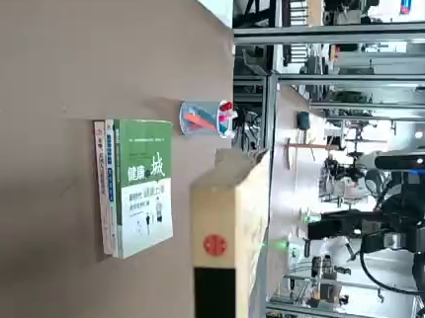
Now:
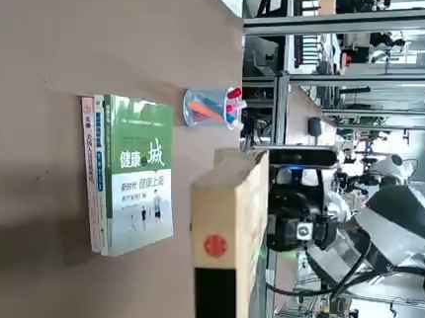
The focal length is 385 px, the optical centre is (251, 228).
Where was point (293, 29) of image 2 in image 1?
[281, 38]
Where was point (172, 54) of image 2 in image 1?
[169, 71]
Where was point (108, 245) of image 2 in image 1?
[118, 248]
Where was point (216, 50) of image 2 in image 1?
[209, 61]
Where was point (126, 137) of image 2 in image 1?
[132, 154]
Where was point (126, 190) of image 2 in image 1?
[132, 199]
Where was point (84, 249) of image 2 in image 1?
[97, 252]
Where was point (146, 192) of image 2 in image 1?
[150, 199]
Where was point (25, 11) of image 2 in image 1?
[48, 54]
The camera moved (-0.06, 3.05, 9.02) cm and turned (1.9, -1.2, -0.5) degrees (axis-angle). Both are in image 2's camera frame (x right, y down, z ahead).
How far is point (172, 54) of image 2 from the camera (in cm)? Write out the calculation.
In image 1: (169, 71)
Lens distortion: small
Without the rotation = (169, 71) rotated by (-1.9, 1.2, 0.5) degrees = (180, 86)
Shift in y = 86 - 54 = 32 px
Pixels from centre = 86 - 228 = -142 px
Depth = (focal length * move down - pixels from centre * move ahead) / shift = (385 * 3.05 - (-142) * 9.02) / 32 = (1174.25 - (-1280.84)) / 32 = 2455.09 / 32 = 76.7 cm
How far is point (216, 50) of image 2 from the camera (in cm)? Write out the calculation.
In image 1: (209, 61)
Lens distortion: small
Without the rotation = (209, 61) rotated by (-1.9, 1.2, 0.5) degrees = (219, 76)
Shift in y = 76 - 50 = 26 px
Pixels from centre = 76 - 228 = -152 px
Depth = (focal length * move down - pixels from centre * move ahead) / shift = (385 * 3.05 - (-152) * 9.02) / 26 = (1174.25 - (-1371.04)) / 26 = 2545.29 / 26 = 97.9 cm
